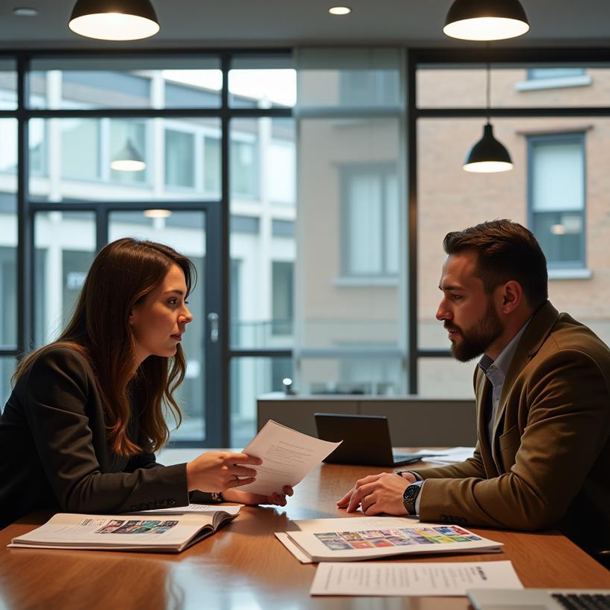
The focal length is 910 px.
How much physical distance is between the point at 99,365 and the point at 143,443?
1.13 ft

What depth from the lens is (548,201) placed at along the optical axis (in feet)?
23.2

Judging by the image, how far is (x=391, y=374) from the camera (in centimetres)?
639

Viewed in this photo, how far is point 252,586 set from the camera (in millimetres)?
1360

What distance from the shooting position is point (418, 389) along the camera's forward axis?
6.51 m

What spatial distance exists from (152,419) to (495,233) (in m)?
1.01

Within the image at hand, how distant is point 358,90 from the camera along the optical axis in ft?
21.1

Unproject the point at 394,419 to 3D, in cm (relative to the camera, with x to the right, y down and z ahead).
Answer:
(45, 58, 456)

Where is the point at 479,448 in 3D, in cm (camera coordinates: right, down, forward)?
(46, 38, 237)

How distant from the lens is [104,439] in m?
2.02

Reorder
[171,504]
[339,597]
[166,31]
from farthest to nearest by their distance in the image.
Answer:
[166,31], [171,504], [339,597]

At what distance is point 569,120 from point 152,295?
5306mm

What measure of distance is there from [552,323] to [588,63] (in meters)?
5.08

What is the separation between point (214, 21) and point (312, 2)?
0.74m

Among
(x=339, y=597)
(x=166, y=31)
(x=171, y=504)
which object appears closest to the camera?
(x=339, y=597)

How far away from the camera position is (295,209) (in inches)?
255

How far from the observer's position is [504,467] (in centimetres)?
200

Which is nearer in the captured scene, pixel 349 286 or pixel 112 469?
pixel 112 469

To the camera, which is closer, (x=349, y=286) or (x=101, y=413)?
(x=101, y=413)

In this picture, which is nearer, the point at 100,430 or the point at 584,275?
the point at 100,430

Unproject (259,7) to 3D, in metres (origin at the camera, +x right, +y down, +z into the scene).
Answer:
(-0.28, -1.84, 5.68)

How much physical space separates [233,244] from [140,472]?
4.93 m

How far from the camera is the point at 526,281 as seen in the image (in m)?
2.14
